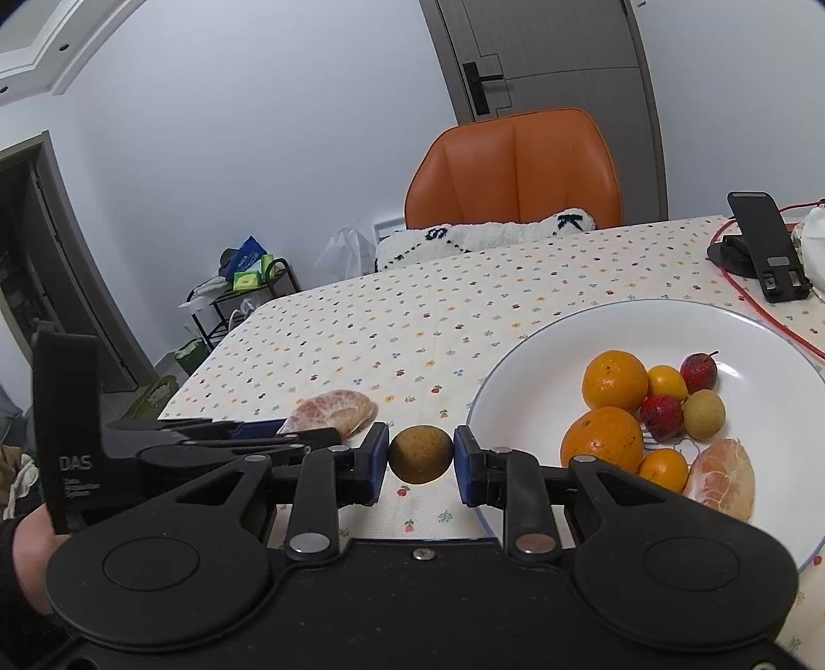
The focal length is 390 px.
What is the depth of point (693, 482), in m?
0.132
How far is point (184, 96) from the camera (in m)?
1.397
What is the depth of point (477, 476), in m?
0.097
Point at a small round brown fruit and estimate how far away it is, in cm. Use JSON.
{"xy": [419, 450], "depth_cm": 12.2}
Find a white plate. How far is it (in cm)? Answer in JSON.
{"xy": [525, 419], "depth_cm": 20.8}
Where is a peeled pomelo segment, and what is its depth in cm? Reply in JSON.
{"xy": [720, 480], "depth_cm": 12.3}
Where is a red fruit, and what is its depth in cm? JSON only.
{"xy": [660, 413], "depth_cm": 16.9}
